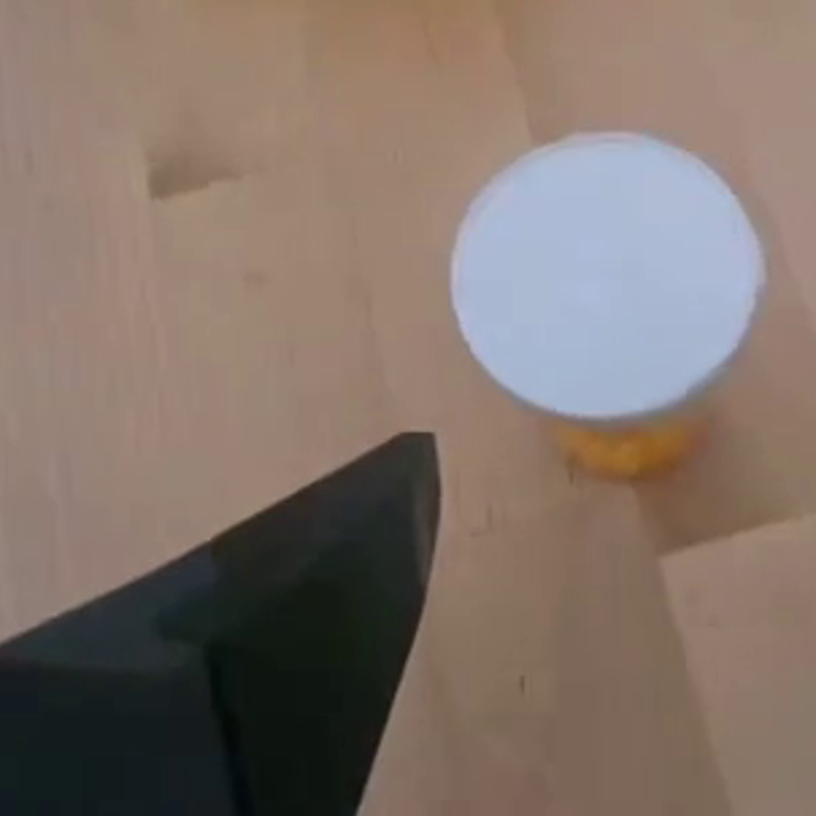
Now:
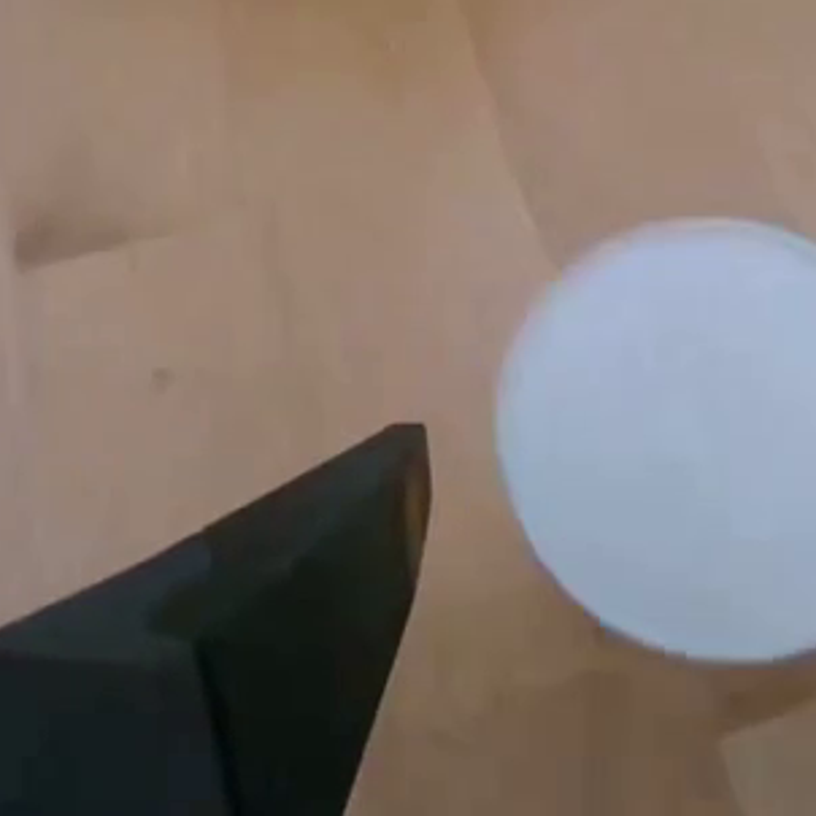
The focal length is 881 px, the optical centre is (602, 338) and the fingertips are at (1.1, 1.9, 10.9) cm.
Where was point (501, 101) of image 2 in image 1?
[522, 70]
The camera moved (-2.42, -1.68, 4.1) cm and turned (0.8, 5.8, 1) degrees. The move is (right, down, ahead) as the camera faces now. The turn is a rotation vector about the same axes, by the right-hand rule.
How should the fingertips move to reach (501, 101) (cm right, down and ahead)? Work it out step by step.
Same point in image 1: (522, 70)
Lens distortion: small
Corrected for the turn = (522, 70) rotated by (-0.8, -5.8, -1) degrees = (427, 82)
Parallax in x = 427 - 501 = -74 px
Pixels from centre = 427 - 602 = -175 px
Depth = (focal length * move right - pixels from centre * move ahead) / parallax = (881 * (-2.42) - (-175) * 4.1) / (-74) = (-2132.02 - (-717.5)) / (-74) = -1414.52 / (-74) = 19.1 cm
Right of the camera = (x - centre x) * depth / focal length = (501 - 602) * 19.1 / 881 = -2.2 cm
Down from the camera = (y - centre y) * depth / focal length = (101 - 338) * 19.1 / 881 = -5.1 cm
Offset = (right, down, depth) - fingertips = (-2.2, -5.1, 19.1) - (1.1, 1.9, 10.9) = (-3.3, -7.0, 8.2) cm
Between the fingers? no
